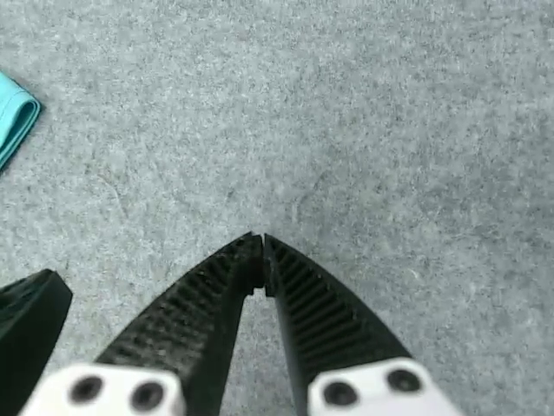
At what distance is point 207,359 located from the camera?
84mm

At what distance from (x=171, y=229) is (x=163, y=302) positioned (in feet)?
0.56

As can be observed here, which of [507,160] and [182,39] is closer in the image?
[507,160]

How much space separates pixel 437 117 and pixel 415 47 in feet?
0.15

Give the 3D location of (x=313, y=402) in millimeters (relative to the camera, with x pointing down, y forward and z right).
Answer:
(35, 73, 7)

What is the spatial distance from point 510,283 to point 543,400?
0.06 m

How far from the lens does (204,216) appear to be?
10.12 inches

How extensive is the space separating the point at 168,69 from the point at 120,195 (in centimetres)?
9.3

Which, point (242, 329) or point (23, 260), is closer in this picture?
point (242, 329)

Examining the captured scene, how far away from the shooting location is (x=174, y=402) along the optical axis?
7.3cm

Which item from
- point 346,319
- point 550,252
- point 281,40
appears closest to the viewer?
point 346,319

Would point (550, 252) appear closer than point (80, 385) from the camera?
No

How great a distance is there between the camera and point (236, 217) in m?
0.25

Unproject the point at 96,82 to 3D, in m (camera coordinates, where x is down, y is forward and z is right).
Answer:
(-0.090, 0.282, -0.130)

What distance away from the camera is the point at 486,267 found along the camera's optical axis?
223mm

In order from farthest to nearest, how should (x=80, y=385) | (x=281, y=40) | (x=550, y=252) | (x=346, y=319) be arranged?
(x=281, y=40) > (x=550, y=252) > (x=346, y=319) > (x=80, y=385)

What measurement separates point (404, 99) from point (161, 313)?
7.82 inches

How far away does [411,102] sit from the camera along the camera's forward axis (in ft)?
0.77

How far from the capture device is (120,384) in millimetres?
69

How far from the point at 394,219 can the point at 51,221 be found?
237 mm

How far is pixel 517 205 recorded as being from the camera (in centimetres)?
22.2

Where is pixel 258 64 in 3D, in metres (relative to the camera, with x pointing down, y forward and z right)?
(-0.094, 0.256, -0.012)

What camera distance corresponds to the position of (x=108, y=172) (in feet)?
0.90
